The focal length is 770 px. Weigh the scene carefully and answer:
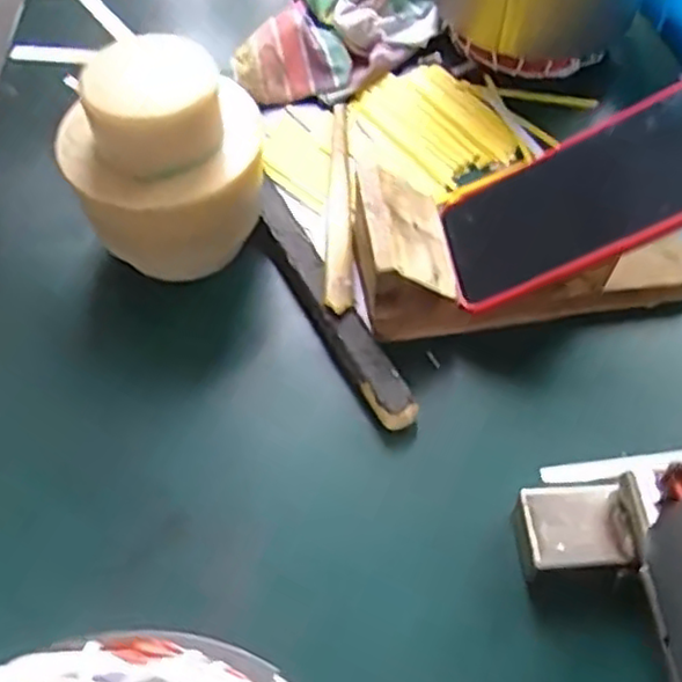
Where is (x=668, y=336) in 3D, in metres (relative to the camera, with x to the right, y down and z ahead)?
(0.203, -0.004, 0.473)

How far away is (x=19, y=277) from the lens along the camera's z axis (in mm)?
487

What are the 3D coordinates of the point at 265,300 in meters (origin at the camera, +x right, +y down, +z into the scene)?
(-0.046, -0.026, 0.472)

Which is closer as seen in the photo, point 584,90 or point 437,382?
point 437,382

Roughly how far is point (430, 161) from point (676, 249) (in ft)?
0.572

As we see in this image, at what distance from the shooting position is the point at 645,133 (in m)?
0.424

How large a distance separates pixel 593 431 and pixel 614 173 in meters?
0.145

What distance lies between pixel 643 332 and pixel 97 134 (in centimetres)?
34.0

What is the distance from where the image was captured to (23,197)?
51.1cm

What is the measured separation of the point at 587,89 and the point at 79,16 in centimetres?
41.9

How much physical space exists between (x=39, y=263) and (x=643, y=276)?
1.245ft

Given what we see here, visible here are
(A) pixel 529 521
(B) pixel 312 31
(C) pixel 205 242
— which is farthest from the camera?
(B) pixel 312 31

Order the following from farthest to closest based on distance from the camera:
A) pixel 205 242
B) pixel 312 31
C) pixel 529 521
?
1. pixel 312 31
2. pixel 205 242
3. pixel 529 521

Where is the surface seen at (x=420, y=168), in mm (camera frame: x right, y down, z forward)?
(56, -122, 533)

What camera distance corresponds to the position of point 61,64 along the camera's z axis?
57.5cm

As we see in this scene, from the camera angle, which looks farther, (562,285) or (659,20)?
(659,20)

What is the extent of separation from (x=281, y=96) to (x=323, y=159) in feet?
0.238

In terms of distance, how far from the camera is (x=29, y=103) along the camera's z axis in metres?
0.558

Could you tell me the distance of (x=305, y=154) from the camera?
0.532 meters

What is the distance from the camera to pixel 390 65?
0.581 metres

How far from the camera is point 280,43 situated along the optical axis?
21.81 inches

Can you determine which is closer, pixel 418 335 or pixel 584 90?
pixel 418 335

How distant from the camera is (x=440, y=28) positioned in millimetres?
588
